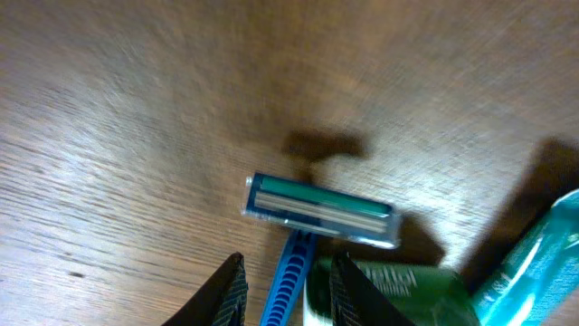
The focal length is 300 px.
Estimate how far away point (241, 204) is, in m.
0.101
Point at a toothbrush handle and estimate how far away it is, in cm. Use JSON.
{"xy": [294, 263], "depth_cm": 10.1}
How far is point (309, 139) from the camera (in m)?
0.086
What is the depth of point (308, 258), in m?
0.101
